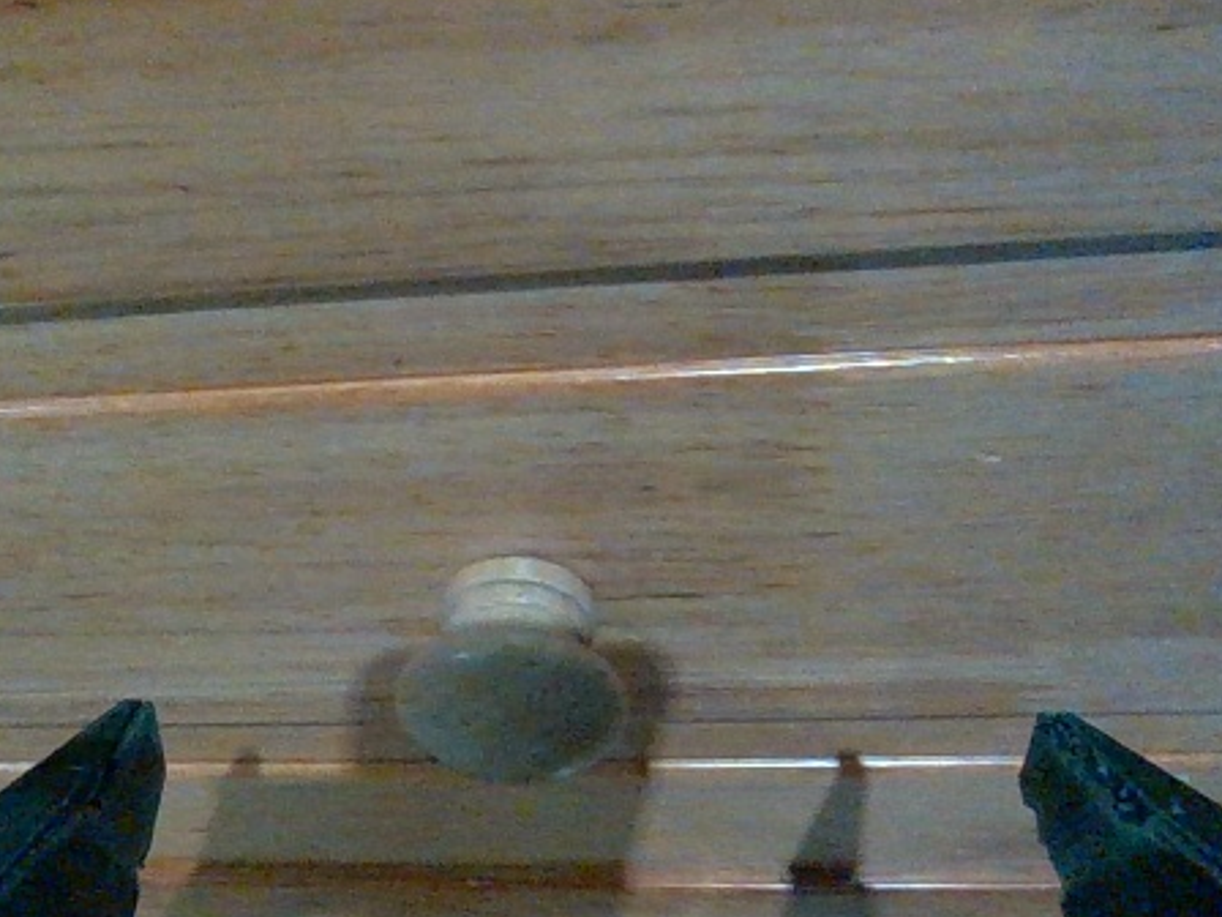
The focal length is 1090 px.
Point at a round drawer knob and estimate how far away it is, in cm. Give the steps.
Pixel: (508, 697)
Edge pixels: (466, 570), (536, 780)
Apparent size = √((536 - 466)² + (780 - 570)²) = 221 px
True size ≈ 2.4 cm
Distance from the camera = focal length · true size / apparent size = 1090 · 2.4 / 221 = 11.8 cm
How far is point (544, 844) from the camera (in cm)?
16.3
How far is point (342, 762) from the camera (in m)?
0.15
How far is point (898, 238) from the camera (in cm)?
8.9
